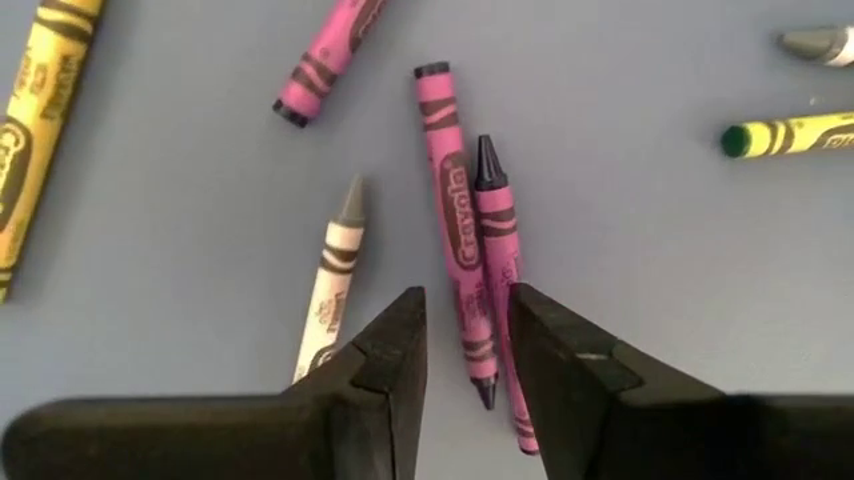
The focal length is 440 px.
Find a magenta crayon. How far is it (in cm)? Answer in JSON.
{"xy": [434, 80], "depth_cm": 9.6}
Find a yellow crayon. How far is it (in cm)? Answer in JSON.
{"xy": [822, 132], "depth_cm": 10.5}
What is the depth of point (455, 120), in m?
0.099
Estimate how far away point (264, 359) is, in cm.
11.6
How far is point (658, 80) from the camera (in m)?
0.106
